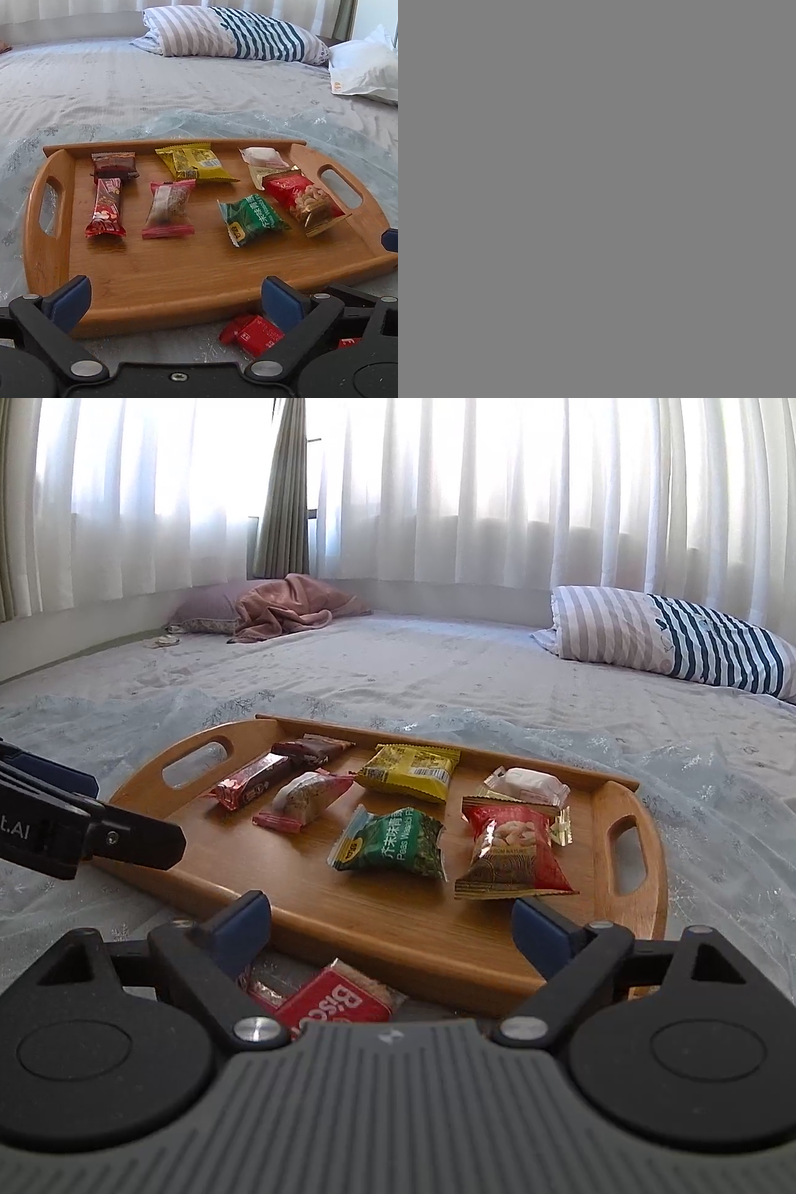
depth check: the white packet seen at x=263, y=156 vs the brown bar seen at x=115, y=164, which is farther white packet
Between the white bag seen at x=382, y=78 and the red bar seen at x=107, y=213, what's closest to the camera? red bar
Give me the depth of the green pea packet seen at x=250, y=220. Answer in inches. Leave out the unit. 11.1
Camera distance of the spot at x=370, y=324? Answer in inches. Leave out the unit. 2.9
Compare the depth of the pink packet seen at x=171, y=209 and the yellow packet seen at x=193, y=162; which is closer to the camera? pink packet
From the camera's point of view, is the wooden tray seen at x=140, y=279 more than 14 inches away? no
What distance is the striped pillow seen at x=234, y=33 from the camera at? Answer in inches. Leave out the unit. 46.0
